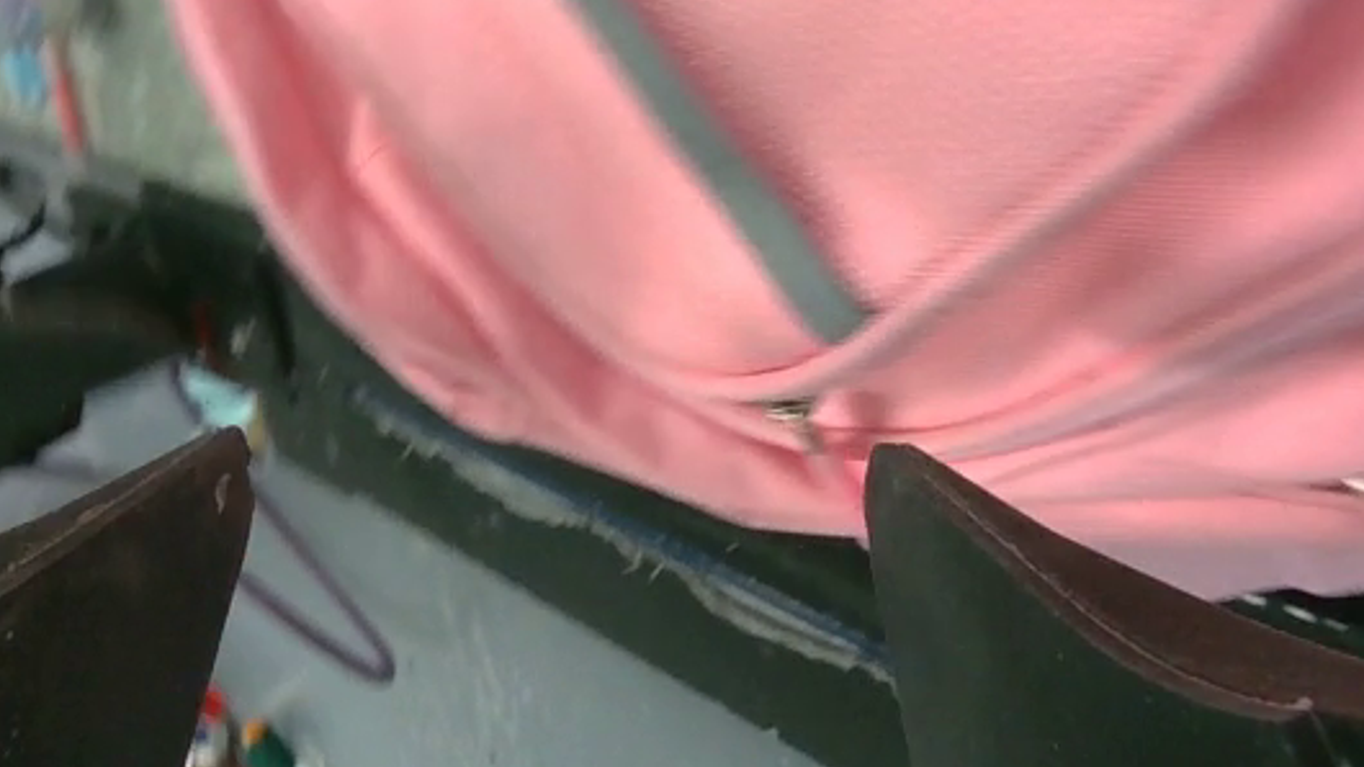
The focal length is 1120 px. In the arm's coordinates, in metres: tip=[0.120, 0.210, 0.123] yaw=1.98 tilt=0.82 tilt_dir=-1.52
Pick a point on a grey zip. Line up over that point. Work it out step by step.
Grey zip: pixel (621, 42)
Going straight down, the gripper lands at: (762, 322)
Offset right in the picture ≈ -0.032 m
Offset up in the picture ≈ 0.037 m
Picture right, in the arm's axes = (cos(yaw), sin(yaw)) = (cos(1.98), sin(1.98)) = (-0.398, 0.917)
Picture up, in the arm's axes = (-sin(yaw), cos(yaw)) = (-0.917, -0.398)
Move = offset right × picture right + offset up × picture up = -0.032 × (-0.398, 0.917) + 0.037 × (-0.917, -0.398) = (-0.021, -0.044) m
Goal = tip + move = (0.120, 0.210) + (-0.021, -0.044) = (0.099, 0.166) m
Distance to move = √((-0.021)² + (-0.044)²) = 0.049 m
Lined up before moving (within 0.02 m)? 0.049 ≥ 0.02, so no
